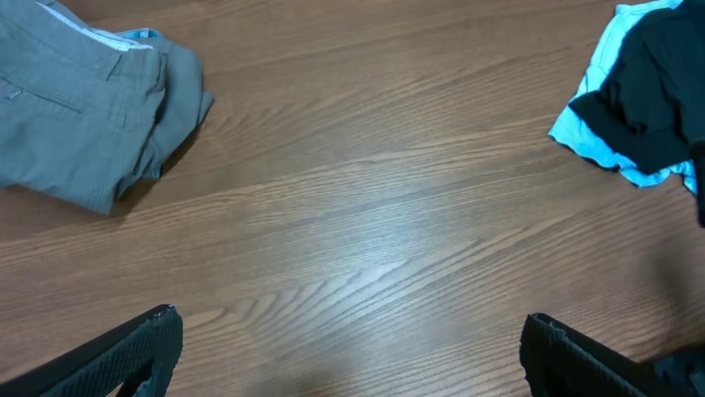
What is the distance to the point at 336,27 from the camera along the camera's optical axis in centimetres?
62.6

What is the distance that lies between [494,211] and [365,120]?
9.36 inches

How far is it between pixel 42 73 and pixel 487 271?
625 mm

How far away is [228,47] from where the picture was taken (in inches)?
23.80

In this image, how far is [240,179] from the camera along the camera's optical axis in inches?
20.68

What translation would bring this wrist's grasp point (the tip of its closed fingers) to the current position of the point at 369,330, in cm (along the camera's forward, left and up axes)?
(36.7, -2.1, -13.5)

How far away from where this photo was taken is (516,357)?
456mm

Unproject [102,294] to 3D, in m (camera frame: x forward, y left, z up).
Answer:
(0.466, 0.330, -0.126)

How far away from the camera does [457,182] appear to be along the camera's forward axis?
534 millimetres

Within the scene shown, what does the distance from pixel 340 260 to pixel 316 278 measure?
0.04m

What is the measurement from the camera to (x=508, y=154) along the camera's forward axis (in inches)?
21.70

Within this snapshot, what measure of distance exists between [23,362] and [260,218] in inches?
13.06

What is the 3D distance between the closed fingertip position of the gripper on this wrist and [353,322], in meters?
0.39

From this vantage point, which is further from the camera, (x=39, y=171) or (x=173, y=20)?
(x=173, y=20)

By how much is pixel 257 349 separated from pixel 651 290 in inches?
21.21

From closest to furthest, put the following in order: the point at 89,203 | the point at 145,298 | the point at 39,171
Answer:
the point at 39,171 < the point at 89,203 < the point at 145,298

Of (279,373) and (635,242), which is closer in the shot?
(279,373)

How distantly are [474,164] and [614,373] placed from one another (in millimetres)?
506

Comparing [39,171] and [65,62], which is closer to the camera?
[39,171]

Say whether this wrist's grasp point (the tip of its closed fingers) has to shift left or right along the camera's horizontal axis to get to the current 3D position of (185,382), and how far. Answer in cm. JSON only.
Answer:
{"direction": "left", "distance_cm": 20.6}

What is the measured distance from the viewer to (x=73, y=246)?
1.593 feet

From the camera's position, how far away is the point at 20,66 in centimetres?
42.6

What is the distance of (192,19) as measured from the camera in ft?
2.04

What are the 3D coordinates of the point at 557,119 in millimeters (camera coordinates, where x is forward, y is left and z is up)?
(572, -328, 128)

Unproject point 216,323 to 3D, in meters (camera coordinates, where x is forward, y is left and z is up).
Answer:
(0.459, 0.177, -0.160)

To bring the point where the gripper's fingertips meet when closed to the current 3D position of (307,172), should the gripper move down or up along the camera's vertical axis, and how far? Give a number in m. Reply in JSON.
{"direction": "up", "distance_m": 0.073}

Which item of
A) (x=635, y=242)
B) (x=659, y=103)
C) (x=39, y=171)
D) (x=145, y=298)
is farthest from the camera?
(x=659, y=103)
